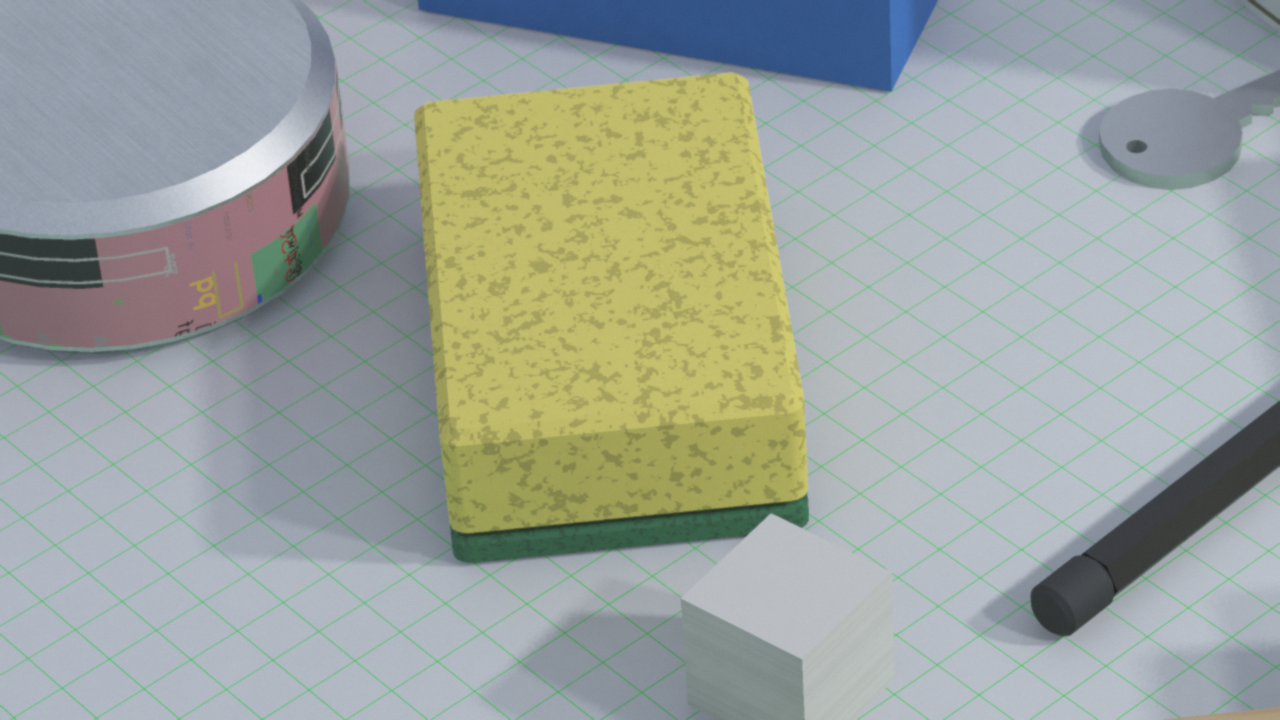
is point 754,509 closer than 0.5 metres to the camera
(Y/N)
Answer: N
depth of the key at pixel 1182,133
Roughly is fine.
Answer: Looks like 0.82 metres.
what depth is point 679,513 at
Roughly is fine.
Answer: 0.75 metres from the camera.
